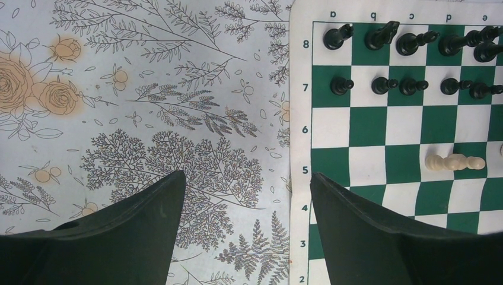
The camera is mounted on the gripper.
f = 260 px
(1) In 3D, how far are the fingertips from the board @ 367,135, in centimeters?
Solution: 14.5 cm
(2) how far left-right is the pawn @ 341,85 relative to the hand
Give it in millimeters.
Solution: 79 mm to the right
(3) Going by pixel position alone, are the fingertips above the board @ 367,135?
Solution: no
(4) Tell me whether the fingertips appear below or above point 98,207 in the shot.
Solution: above
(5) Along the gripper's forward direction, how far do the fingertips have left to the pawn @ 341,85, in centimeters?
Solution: 9.9 cm
